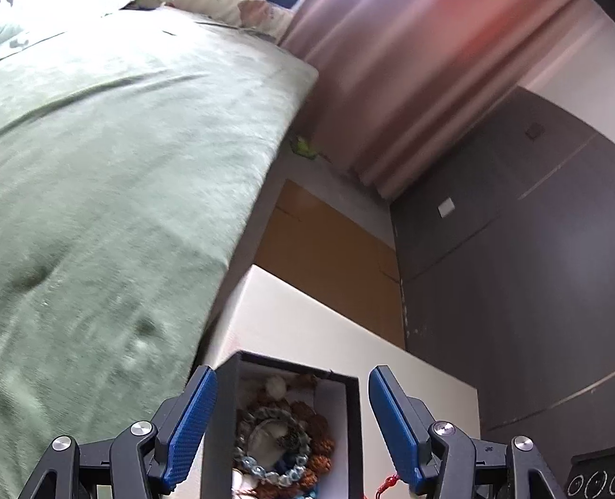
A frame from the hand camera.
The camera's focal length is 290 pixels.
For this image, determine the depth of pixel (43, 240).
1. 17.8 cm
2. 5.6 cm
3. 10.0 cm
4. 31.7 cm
1
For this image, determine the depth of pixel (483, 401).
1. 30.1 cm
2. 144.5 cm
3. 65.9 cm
3
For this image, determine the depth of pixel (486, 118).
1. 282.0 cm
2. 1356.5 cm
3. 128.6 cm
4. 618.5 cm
3
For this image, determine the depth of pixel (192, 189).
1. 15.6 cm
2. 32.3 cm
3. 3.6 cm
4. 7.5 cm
2
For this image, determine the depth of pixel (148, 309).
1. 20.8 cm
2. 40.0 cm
1
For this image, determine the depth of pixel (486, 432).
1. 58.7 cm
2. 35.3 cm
1
